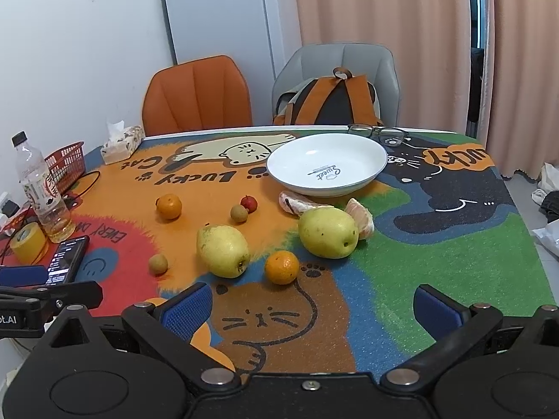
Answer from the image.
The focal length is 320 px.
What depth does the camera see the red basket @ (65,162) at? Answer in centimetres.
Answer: 66.2 cm
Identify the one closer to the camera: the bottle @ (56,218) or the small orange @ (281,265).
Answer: the small orange
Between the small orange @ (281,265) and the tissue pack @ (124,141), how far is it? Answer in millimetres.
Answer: 662 mm
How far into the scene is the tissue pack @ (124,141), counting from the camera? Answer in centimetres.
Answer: 73.7 cm
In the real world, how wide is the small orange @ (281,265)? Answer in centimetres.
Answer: 3.9 cm
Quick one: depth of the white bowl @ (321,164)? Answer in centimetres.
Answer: 57.7 cm
